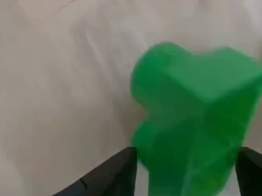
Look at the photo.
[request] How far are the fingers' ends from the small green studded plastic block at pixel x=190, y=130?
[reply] 32 millimetres.
